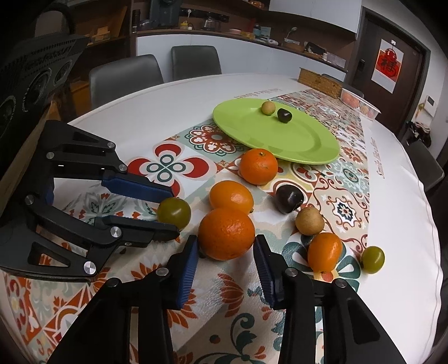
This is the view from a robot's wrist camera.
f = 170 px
### To set a sponge in the same half of the image as the part of the round green plate at (304, 140), should the robot put it in the left or right half?
Right.

### Which side should I shove the round green plate at (304, 140) from, right or left, so it slides out of the frame across the more distant side edge?
Right.

